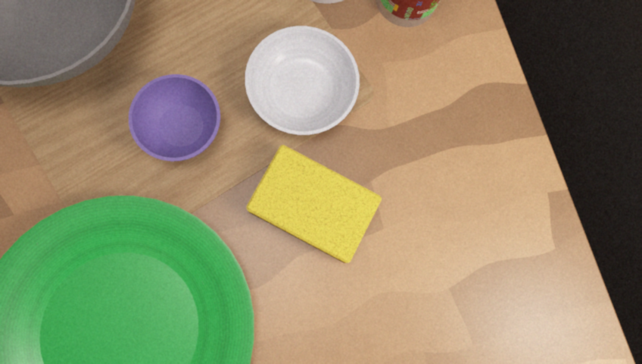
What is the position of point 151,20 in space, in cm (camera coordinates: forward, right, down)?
(47.7, -16.9, -16.2)

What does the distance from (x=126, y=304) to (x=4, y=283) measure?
0.103 metres

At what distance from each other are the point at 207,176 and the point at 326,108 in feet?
0.437

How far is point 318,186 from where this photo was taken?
1.427 ft

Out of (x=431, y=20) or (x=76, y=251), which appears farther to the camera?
(x=431, y=20)

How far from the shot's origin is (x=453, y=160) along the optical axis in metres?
0.475

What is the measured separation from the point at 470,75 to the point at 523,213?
0.492ft

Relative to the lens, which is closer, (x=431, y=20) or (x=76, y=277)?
(x=76, y=277)

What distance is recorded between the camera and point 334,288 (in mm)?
446

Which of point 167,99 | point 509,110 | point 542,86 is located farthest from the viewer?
point 542,86

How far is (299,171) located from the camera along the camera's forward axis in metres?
0.436

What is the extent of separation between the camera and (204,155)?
0.457 meters

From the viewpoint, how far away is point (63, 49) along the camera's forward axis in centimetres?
46.1

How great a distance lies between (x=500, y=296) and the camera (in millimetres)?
455

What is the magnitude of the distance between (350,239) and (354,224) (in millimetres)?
14

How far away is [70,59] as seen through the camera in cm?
45.7

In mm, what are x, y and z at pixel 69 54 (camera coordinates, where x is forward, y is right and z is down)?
(459, -243, -122)

